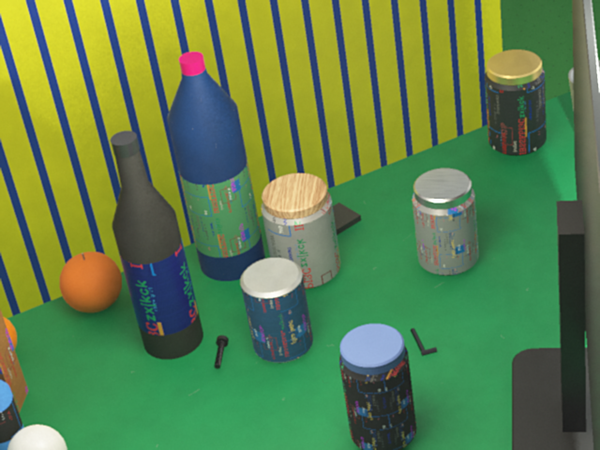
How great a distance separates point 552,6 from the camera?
3.510m

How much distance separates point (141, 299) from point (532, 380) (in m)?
0.468

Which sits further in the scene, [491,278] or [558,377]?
[491,278]

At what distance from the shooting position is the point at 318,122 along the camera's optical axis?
2270 mm

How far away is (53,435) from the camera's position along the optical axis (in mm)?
1496

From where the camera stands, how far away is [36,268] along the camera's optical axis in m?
2.157

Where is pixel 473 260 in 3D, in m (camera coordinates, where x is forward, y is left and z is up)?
(1.714, -0.221, -0.045)

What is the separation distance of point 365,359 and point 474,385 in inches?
7.77

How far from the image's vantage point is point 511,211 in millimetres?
1808

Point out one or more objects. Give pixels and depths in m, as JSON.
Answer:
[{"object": "jar", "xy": [516, 102], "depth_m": 1.851}]

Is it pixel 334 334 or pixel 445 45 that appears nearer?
pixel 334 334

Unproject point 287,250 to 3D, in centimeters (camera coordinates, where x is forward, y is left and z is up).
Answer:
(169.3, 1.6, -3.2)

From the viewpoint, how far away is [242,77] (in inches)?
84.89

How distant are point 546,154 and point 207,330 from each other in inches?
22.02

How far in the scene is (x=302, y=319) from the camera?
1.600 meters

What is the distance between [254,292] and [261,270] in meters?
0.040

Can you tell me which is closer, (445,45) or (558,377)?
(558,377)

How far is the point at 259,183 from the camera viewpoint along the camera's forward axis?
7.468 ft
